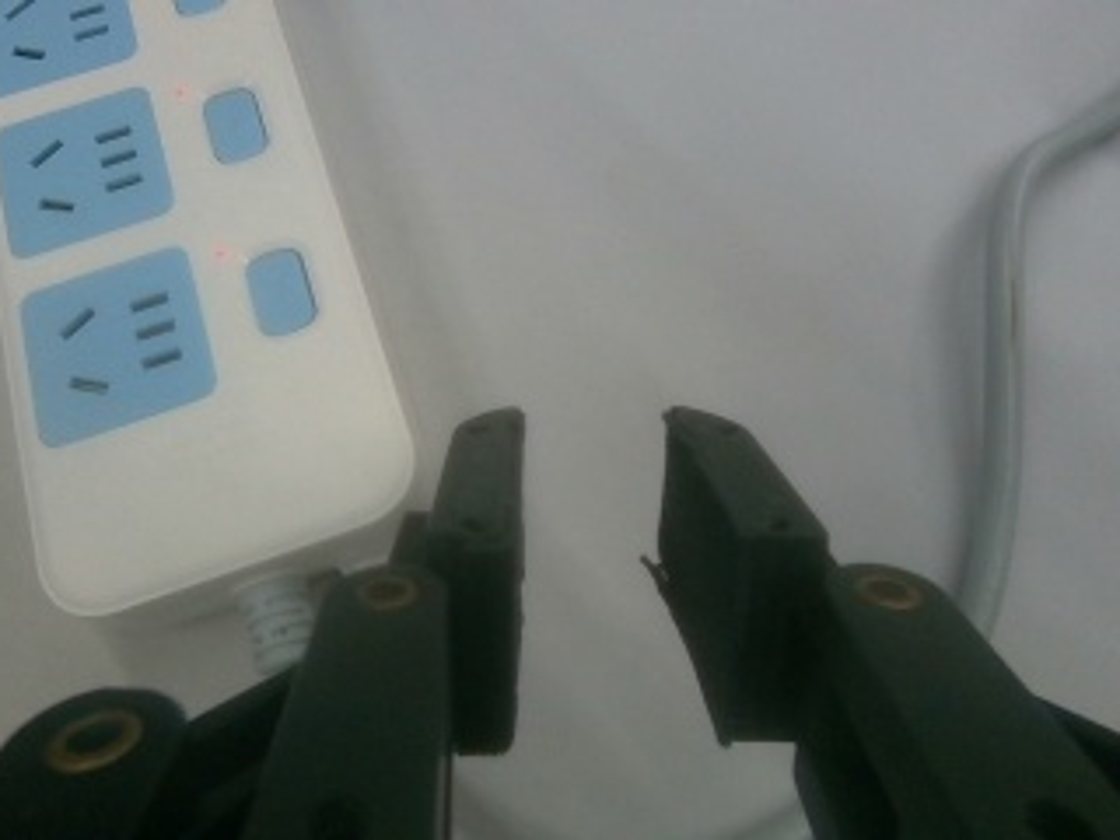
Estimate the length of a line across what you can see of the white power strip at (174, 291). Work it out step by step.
Physical size ≈ 7.1 cm
Edge pixels: (0, 317), (356, 265)
Size in pixels = √((356 − 0)² + (317 − 265)²) = 360 px
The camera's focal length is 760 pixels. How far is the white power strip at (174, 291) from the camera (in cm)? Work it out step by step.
Distance from the camera = focal length × physical size ÷ size in pixels = 760 × 7.1 ÷ 360 = 15.0 cm
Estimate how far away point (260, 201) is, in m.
0.156
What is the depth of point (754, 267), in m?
0.181
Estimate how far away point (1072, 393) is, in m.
0.170
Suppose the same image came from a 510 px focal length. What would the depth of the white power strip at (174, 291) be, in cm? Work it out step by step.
Distance from the camera = focal length × physical size ÷ size in pixels = 510 × 7.1 ÷ 360 = 10.1 cm
